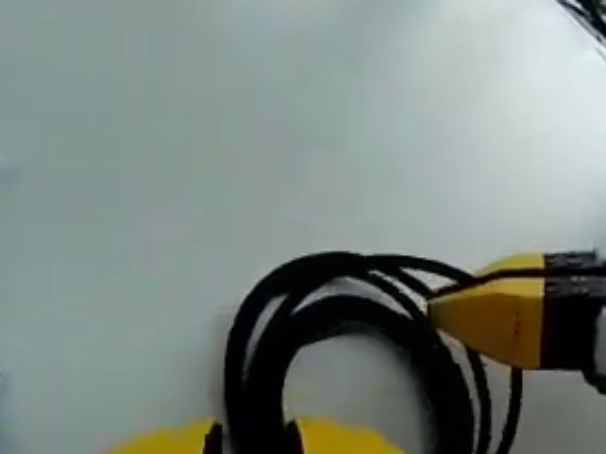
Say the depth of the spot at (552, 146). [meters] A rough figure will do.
about 0.36 meters
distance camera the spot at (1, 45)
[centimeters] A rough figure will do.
about 17 centimeters
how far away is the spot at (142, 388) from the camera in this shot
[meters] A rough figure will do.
about 0.13 meters
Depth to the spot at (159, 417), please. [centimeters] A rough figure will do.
about 12 centimeters
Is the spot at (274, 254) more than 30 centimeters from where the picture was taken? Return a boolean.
false
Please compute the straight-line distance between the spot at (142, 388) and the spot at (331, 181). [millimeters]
about 122 millimeters
